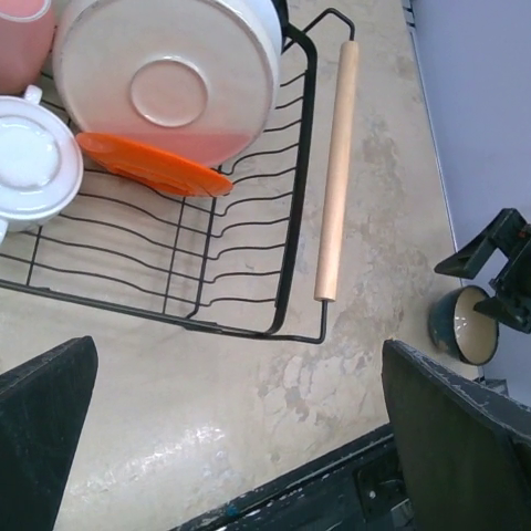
1. In the frame, is the wooden handle to the right or to the left of the dish rack near (x=152, y=254)?
right
2. Tell me whether the glossy orange-red plate near (x=132, y=159) is left or right of the wooden handle in the image.
left
3. To head to the glossy orange-red plate near (x=132, y=159), should the dish rack near (x=152, y=254) move down or up in the image?
up
4. If someone slid the wooden handle over to the dish rack near (x=152, y=254), would it travel up or down in the frame?
down
